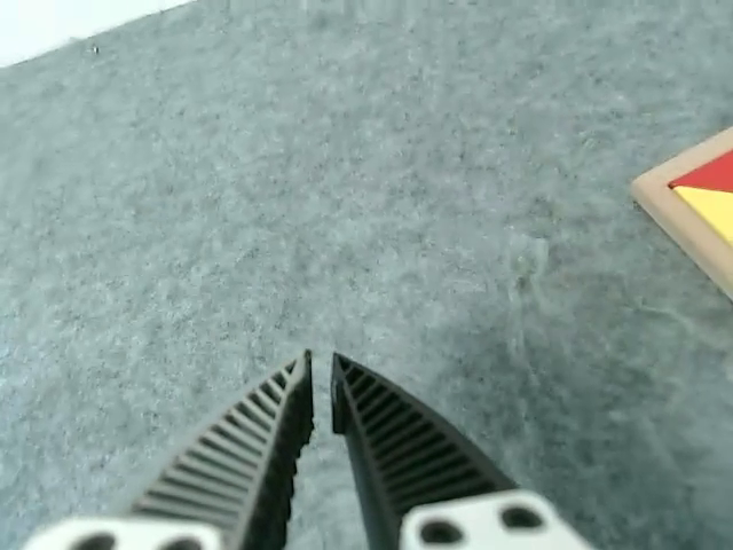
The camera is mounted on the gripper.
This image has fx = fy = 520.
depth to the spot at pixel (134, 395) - 21.5 cm.
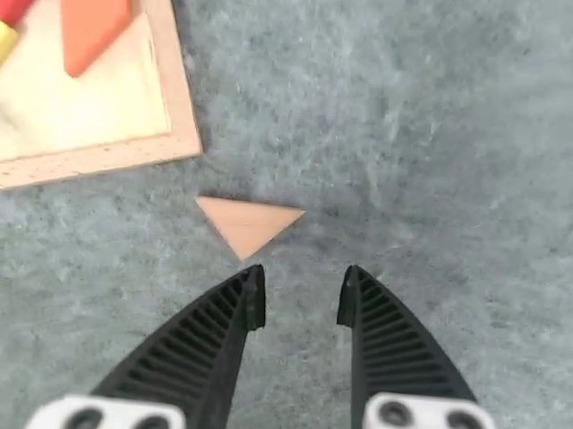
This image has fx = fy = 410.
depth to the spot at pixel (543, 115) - 19.6 cm.
